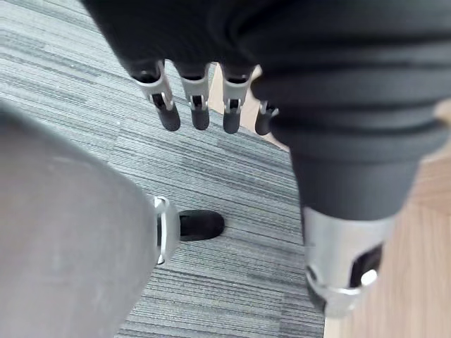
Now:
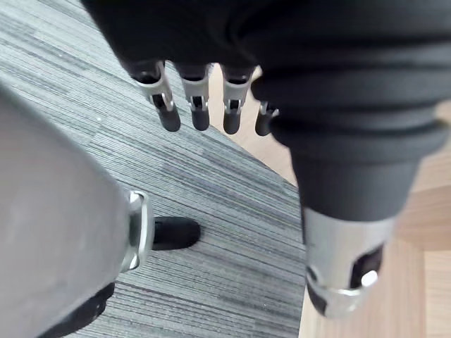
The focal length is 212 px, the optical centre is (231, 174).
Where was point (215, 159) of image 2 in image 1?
[229, 147]
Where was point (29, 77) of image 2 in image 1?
[49, 91]
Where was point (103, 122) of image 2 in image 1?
[122, 126]
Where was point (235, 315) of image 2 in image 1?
[265, 290]
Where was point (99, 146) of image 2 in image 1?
[122, 149]
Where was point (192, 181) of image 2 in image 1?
[211, 171]
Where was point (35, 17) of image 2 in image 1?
[42, 31]
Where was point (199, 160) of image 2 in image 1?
[215, 150]
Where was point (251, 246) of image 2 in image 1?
[273, 227]
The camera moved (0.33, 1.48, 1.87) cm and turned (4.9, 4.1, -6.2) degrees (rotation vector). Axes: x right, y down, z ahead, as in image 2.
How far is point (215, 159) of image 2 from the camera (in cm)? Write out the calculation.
Match in image 1: (229, 147)
Lens distortion: small
Corrected for the turn = (229, 147) rotated by (-4.9, -4.1, 6.2) degrees = (216, 164)
Shift in y = 164 - 159 = 5 px, too small to triangulate
Estimated depth ≈ 54.4 cm
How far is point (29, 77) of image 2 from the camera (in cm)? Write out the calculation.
Match in image 1: (49, 91)
Lens distortion: small
Corrected for the turn = (49, 91) rotated by (-4.9, -4.1, 6.2) degrees = (38, 86)
Shift in x = 38 - 29 = 9 px, too small to triangulate
Estimated depth ≈ 45.6 cm
